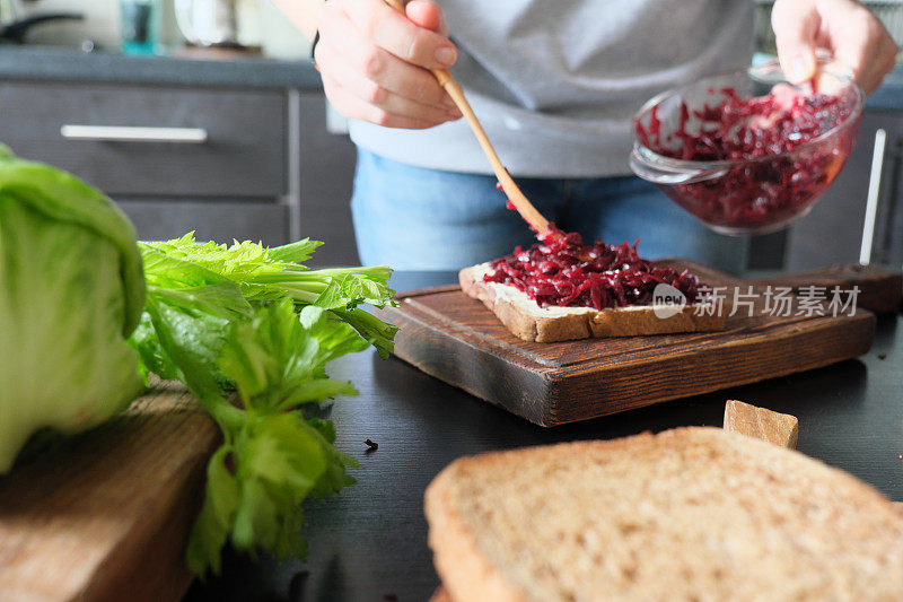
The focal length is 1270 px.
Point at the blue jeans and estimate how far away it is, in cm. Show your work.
Position in the image: (493, 232)
Endpoints: (351, 208), (744, 238)
Span in the image = √((744 - 351)² + (238 - 208)²) = 394 px
Actual span ≈ 29.3 cm
Depth = focal length × actual span / span in the image = 1270 × 29.3 / 394 = 94.4 cm
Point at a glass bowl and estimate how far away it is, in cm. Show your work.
Position in the image: (756, 176)
Endpoints: (630, 165), (853, 140)
Span in the image = √((853 - 630)² + (165 - 140)²) = 224 px
Actual span ≈ 14.0 cm
Depth = focal length × actual span / span in the image = 1270 × 14.0 / 224 = 79.4 cm
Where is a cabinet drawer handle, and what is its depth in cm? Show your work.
Position in the image: (134, 134)
Endpoints: (60, 131), (205, 137)
Span in the image = √((205 - 60)² + (137 - 131)²) = 145 px
Actual span ≈ 16.0 cm
Depth = focal length × actual span / span in the image = 1270 × 16.0 / 145 = 140.1 cm
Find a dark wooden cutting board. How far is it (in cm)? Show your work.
Position in the image: (616, 364)
Endpoints: (400, 355), (869, 346)
Span in the image = √((869 - 400)² + (355 - 346)²) = 469 px
Actual span ≈ 25.5 cm
Depth = focal length × actual span / span in the image = 1270 × 25.5 / 469 = 69.1 cm
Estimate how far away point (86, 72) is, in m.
1.385
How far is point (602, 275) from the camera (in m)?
0.742
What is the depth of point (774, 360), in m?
0.715
